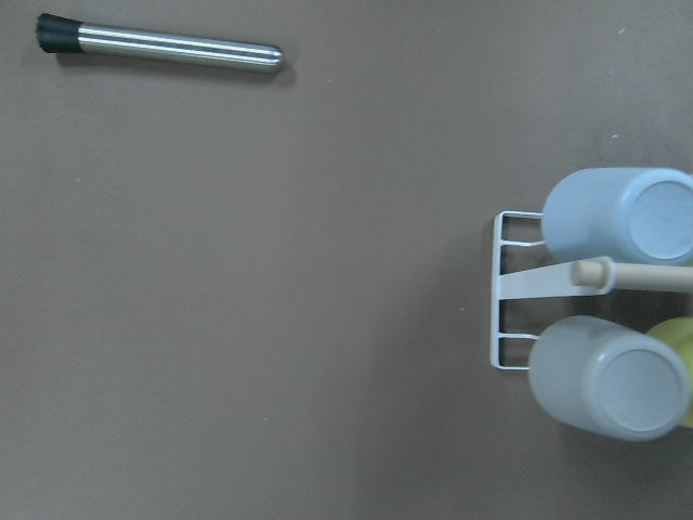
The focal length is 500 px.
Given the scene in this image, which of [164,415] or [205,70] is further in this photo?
[205,70]

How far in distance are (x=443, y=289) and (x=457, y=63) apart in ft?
0.679

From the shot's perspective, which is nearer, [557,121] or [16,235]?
[16,235]

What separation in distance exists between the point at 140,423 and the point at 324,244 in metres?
0.209

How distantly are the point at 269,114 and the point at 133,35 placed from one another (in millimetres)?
132

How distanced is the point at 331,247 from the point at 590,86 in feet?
0.922

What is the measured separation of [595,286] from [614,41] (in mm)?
321

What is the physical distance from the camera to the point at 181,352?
41.6 centimetres

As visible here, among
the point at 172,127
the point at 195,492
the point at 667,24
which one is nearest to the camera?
the point at 195,492

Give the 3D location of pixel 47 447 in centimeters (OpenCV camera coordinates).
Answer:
(-24.1, 14.8, 40.3)

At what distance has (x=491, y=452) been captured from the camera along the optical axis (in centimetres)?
41.5

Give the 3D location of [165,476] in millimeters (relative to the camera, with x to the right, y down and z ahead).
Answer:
(-146, 171, 404)

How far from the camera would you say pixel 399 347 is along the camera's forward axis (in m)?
0.424

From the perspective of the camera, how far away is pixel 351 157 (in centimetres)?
44.2

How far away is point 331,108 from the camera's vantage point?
44.8 centimetres

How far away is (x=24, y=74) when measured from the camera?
0.440 m

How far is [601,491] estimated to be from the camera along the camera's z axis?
41.5 cm

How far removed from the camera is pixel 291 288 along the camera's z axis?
0.426 metres

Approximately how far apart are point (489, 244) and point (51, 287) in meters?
0.373

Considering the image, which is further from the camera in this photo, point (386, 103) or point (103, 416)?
point (386, 103)

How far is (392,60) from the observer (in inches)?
17.96

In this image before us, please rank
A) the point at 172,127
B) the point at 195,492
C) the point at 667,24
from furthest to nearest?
the point at 667,24
the point at 172,127
the point at 195,492

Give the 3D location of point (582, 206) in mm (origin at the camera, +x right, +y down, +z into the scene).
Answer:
(146, -35, 313)
